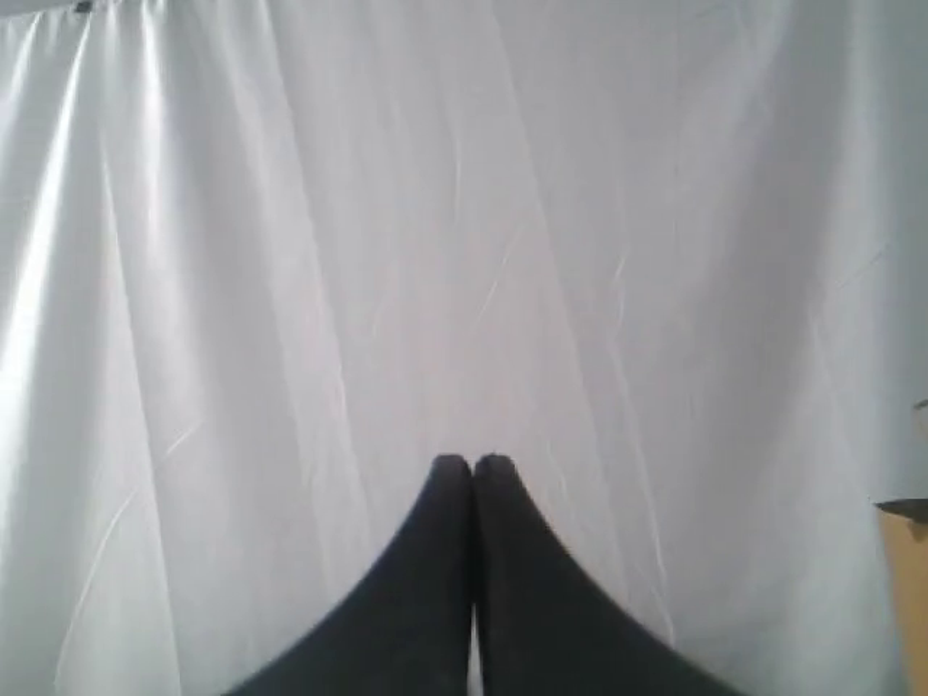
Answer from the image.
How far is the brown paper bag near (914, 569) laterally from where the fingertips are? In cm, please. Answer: 27.4 cm right
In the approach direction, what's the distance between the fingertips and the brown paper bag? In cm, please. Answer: 25.6 cm
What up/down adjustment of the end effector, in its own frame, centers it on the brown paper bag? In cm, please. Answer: 22.6 cm down
